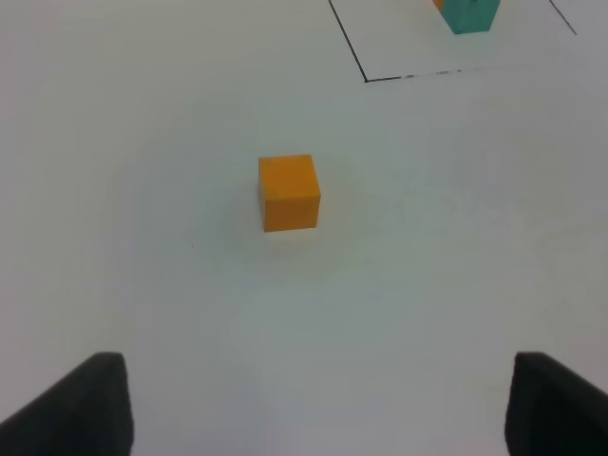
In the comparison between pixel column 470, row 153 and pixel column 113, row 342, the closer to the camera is pixel column 113, row 342.
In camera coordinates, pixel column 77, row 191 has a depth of 41.6 cm.
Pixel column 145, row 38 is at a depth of 54.4 cm.
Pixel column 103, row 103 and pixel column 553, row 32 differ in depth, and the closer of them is pixel column 103, row 103.
